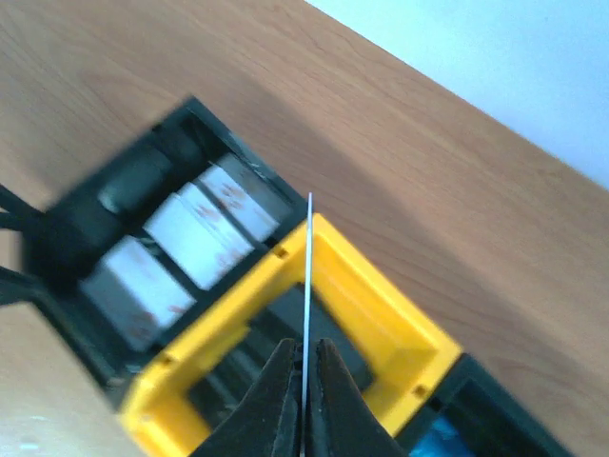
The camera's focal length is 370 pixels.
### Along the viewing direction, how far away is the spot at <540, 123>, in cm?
34.5 cm.

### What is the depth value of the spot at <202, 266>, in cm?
28.3 cm.

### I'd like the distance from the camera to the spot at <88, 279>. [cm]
28.4 cm.

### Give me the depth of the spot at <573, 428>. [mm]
273 mm.

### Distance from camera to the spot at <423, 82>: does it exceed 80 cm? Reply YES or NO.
NO.

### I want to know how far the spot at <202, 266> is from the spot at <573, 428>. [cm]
30.2 cm.

